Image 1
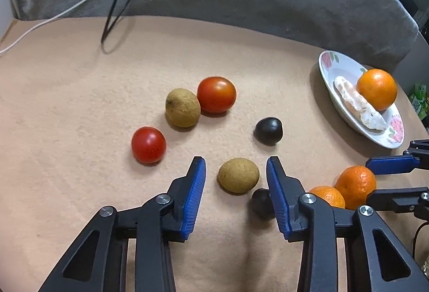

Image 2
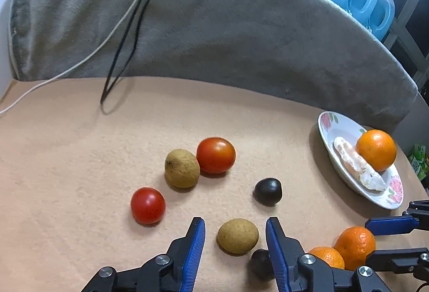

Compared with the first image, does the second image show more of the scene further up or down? up
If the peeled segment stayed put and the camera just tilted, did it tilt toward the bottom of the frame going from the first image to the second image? no
